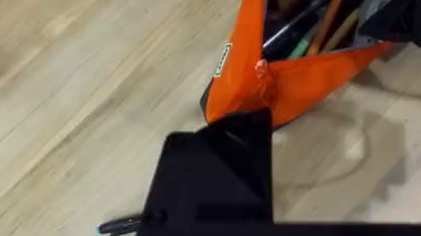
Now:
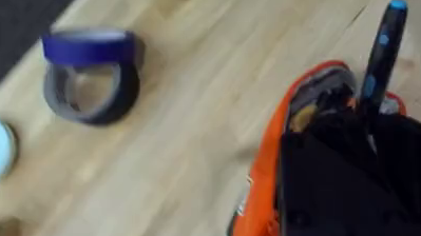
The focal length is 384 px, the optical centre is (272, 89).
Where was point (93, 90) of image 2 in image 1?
out of view
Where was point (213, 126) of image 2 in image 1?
out of view
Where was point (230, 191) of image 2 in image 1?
[208, 64]
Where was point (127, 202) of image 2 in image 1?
[99, 61]
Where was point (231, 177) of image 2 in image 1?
[211, 51]
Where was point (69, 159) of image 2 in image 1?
[40, 10]
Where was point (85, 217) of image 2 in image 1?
[54, 70]
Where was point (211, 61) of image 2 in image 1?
out of view
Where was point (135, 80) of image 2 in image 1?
out of view
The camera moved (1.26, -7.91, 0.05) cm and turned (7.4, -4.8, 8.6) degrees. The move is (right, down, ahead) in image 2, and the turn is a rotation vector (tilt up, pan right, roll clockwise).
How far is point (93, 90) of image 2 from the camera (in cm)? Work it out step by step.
In image 1: out of view, so can't triangulate
Depth by eye ≈ 48.2 cm
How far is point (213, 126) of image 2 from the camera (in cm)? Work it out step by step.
In image 1: out of view, so can't triangulate
Depth by eye ≈ 45.4 cm
